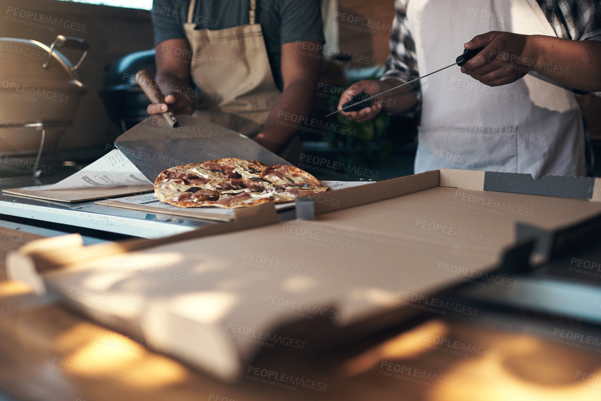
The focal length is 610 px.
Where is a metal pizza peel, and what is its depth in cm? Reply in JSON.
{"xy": [184, 141], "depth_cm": 113.4}
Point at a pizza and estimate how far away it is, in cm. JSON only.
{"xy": [233, 183], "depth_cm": 101.7}
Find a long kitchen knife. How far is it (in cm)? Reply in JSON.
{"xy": [366, 99], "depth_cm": 104.9}
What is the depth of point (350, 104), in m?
1.124
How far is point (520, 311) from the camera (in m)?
0.571
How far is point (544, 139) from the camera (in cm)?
117.6
